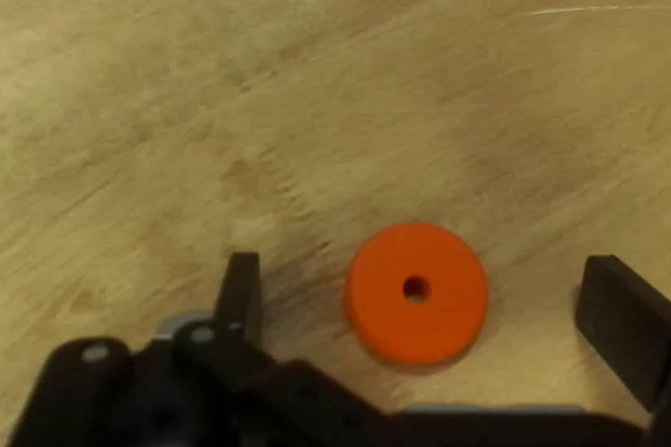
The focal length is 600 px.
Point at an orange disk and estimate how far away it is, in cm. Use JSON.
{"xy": [416, 279], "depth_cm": 15.9}
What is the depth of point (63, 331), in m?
0.159
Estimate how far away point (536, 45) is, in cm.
18.9
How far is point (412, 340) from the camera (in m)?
0.153
